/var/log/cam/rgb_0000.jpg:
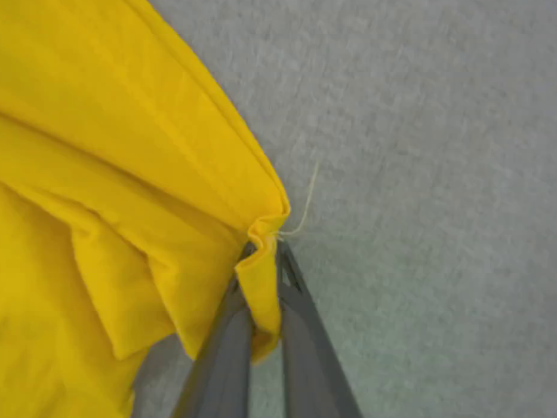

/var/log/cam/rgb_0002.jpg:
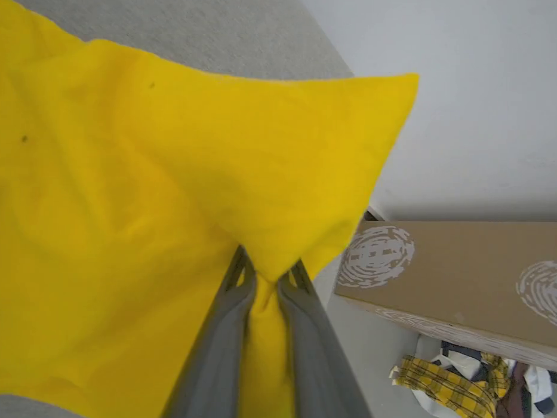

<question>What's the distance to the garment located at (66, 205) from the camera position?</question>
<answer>10.9cm</answer>
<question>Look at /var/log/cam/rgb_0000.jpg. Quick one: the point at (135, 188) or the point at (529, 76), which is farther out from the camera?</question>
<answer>the point at (529, 76)</answer>
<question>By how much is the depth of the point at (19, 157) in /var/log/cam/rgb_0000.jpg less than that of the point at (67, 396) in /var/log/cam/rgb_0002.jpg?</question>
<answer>4.1cm</answer>
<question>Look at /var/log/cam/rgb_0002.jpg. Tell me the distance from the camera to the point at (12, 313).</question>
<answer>10.7cm</answer>
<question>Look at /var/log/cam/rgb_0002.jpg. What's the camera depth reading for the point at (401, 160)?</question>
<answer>66.4cm</answer>
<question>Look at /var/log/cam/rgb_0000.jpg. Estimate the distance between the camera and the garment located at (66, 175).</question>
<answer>7.6cm</answer>
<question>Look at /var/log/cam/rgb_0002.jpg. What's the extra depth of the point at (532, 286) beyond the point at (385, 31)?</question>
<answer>11.7cm</answer>
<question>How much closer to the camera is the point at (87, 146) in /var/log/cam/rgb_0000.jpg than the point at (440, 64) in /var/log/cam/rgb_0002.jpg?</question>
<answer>36.2cm</answer>
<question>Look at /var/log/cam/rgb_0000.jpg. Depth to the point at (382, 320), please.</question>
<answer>10.4cm</answer>
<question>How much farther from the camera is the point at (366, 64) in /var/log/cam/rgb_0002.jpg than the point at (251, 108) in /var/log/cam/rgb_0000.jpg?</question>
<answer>39.7cm</answer>
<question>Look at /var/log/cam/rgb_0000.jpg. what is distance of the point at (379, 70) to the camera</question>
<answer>9.8cm</answer>
